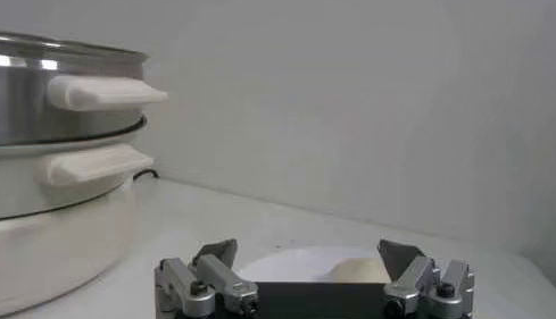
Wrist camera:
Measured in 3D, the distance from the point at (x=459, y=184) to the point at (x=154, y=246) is 43 cm.
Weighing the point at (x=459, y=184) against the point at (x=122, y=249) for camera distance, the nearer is the point at (x=122, y=249).
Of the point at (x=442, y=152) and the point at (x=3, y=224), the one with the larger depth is the point at (x=442, y=152).
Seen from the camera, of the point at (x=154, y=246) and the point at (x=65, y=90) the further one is the point at (x=154, y=246).
